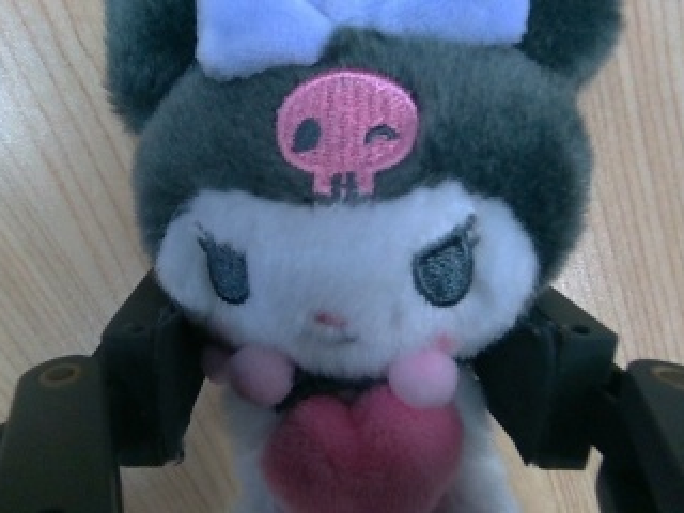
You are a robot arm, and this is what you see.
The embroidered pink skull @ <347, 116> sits 6.0cm from the camera.
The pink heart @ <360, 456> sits 6.9cm from the camera.
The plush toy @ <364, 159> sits 6.1cm from the camera.
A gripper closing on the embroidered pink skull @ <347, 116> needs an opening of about 1.6cm.
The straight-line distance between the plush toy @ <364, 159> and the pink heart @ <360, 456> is 4.3cm.
